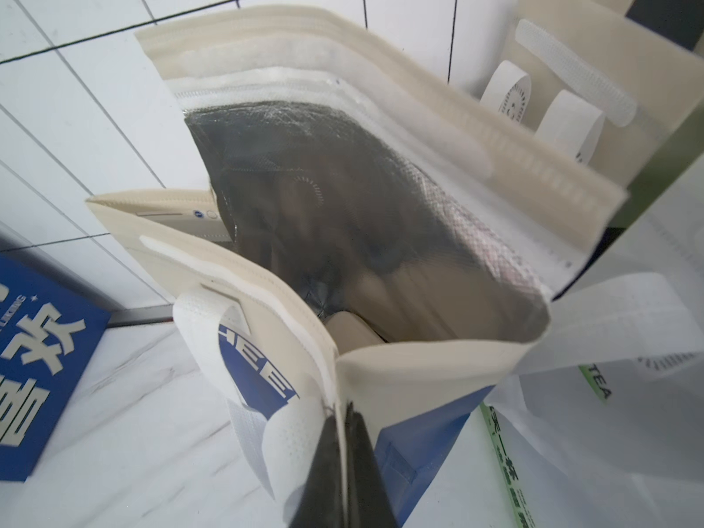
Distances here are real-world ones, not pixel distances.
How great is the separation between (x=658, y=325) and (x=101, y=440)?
496 mm

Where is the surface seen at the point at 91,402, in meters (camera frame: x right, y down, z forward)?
(-0.334, 0.165, 0.369)

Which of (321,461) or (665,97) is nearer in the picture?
(321,461)

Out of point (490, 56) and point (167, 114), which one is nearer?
point (490, 56)

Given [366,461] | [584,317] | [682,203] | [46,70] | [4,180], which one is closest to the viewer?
[366,461]

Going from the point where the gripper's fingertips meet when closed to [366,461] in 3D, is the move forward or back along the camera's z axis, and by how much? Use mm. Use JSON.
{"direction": "back", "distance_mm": 23}

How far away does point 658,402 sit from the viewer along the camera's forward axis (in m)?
0.10

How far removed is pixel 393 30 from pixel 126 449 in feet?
1.53

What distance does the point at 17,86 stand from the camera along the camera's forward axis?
8.20 inches

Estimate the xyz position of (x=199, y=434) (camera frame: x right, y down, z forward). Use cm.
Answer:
(-17.3, 17.9, 32.8)

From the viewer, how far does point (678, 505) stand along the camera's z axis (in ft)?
0.29

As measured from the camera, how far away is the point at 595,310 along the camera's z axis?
0.11 metres

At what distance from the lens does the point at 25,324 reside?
1.084ft

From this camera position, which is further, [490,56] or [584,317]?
[490,56]

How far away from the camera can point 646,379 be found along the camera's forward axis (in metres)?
0.10

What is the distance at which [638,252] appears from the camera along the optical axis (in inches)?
4.16

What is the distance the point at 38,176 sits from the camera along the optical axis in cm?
26.5

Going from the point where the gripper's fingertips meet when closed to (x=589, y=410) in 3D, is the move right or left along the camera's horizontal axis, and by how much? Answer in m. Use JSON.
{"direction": "right", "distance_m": 0.102}

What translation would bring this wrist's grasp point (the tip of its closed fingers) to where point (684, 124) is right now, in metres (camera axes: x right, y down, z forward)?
(0.110, -0.093, 0.004)

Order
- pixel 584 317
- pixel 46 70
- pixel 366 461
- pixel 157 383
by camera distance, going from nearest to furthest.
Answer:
pixel 366 461 → pixel 584 317 → pixel 46 70 → pixel 157 383

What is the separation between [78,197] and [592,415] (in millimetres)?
422

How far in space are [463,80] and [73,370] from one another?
0.53 m

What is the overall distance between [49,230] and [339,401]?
1.326 feet

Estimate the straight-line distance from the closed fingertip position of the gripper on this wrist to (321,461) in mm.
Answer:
25

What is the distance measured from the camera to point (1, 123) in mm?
228

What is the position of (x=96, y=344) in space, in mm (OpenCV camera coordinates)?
(-360, 106, 406)

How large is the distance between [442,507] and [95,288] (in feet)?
1.59
